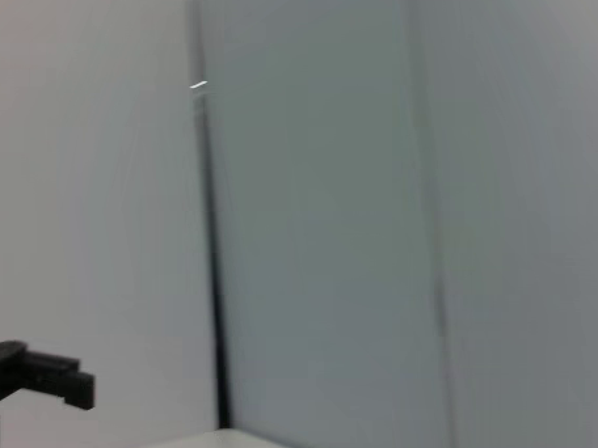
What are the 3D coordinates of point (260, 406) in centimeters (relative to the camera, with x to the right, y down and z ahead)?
(-4.8, 22.7, 100.1)

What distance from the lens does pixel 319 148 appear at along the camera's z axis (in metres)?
0.861

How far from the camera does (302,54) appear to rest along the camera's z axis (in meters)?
0.869

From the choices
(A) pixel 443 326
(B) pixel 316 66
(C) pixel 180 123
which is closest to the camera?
(A) pixel 443 326

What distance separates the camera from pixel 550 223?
63.4 centimetres

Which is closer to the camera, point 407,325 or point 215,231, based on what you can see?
point 407,325

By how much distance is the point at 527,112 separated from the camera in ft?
2.102

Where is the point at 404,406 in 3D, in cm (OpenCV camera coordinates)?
(10.4, 18.0, 79.1)

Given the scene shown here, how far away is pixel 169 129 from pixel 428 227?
0.420m

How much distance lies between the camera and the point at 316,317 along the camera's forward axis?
35.12 inches

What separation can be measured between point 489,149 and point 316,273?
0.921ft

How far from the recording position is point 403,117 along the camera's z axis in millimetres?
754

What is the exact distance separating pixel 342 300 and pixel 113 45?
0.429 meters

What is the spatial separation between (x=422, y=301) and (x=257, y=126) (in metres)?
0.322

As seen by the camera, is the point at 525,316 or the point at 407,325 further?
the point at 407,325

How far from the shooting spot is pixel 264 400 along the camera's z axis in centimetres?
99.1

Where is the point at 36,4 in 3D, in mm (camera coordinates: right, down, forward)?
(-305, -255, 927)

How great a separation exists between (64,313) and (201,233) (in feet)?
0.660

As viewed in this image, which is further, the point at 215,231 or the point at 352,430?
the point at 215,231

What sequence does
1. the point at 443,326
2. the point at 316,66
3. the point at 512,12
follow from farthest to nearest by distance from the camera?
the point at 316,66 > the point at 443,326 > the point at 512,12

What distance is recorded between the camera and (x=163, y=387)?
1.010 metres

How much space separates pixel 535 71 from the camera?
2.069ft

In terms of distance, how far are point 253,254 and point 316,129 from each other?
0.200 meters
